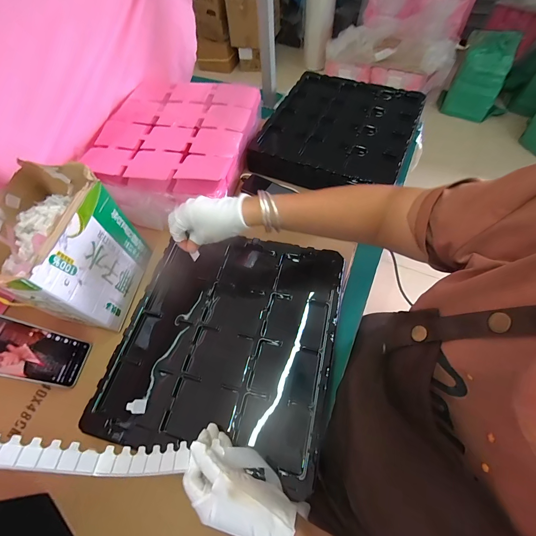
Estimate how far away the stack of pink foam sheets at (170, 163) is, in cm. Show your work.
Endpoints: (80, 156), (243, 156)
True size ≈ 36.1 cm
Apparent size = 243 − 80 = 163 px
Focal length ≈ 290 px
Depth = focal length × true size ÷ apparent size = 290 × 36.1 ÷ 163 = 64.2 cm
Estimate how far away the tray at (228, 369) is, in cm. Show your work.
Endpoints: (244, 237), (176, 450)
True size ≈ 38.3 cm
Apparent size = √((244 − 176)² + (450 − 237)²) = 224 px
Depth = focal length × true size ÷ apparent size = 290 × 38.3 ÷ 224 = 49.6 cm
